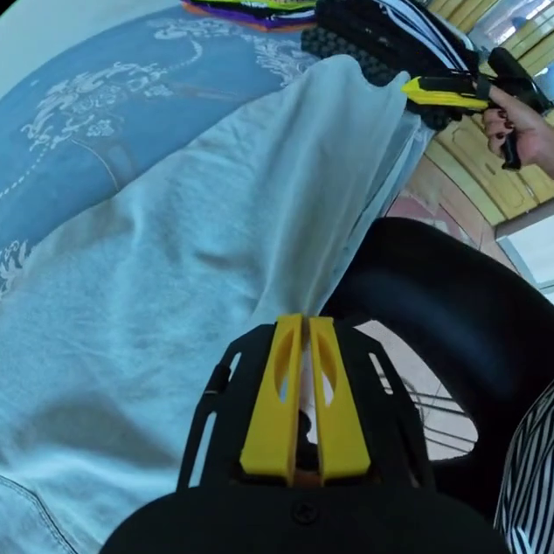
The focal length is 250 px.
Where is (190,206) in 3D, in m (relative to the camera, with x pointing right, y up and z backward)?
(-0.122, 0.101, -0.335)

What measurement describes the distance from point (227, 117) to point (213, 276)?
12.90 inches

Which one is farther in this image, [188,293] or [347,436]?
[188,293]

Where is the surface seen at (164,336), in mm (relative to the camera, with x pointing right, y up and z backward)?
(-138, -67, -278)

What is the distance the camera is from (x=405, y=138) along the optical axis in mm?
562

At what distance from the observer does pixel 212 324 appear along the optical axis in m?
0.298

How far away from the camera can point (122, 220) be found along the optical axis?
314 millimetres

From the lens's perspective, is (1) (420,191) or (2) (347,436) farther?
(1) (420,191)

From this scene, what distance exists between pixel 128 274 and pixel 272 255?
193 millimetres

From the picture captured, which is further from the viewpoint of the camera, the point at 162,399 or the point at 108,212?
the point at 108,212

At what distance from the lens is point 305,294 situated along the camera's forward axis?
32.0cm

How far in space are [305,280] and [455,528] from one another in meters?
0.306

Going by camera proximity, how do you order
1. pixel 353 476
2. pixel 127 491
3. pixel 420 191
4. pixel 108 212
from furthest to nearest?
pixel 420 191
pixel 108 212
pixel 127 491
pixel 353 476

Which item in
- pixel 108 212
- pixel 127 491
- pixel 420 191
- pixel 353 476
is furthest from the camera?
pixel 420 191

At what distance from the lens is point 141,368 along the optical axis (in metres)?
0.256

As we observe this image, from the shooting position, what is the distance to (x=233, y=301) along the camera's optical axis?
1.027 feet

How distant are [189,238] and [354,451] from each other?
1.049 ft

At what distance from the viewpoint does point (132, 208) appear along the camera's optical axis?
0.321 m

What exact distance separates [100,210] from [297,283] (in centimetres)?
31.9

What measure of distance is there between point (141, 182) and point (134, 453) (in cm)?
35.8

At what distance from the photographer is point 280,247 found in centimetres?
33.5

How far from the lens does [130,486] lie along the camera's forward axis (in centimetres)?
19.8

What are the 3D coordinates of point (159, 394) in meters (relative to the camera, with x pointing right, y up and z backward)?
(-0.141, -0.128, -0.248)
